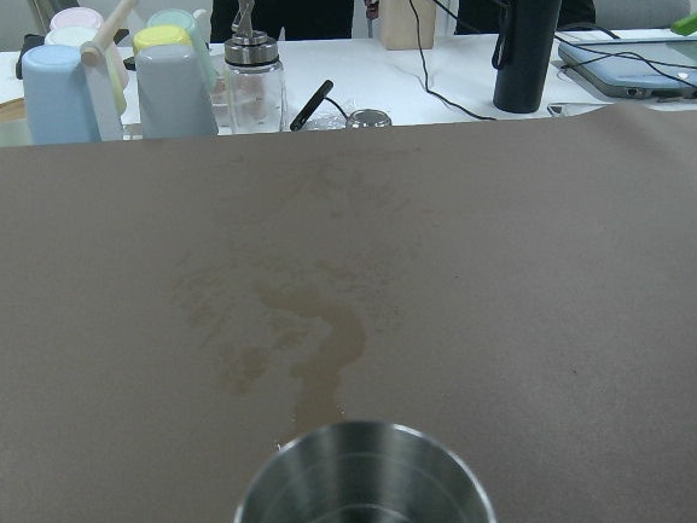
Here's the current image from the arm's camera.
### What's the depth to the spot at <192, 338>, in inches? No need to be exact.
12

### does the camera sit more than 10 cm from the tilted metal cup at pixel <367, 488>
Yes.

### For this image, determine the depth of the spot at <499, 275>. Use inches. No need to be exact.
14

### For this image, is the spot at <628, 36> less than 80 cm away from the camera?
No.

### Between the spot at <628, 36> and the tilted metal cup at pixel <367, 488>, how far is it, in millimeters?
1201

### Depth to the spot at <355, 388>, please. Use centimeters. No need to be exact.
28

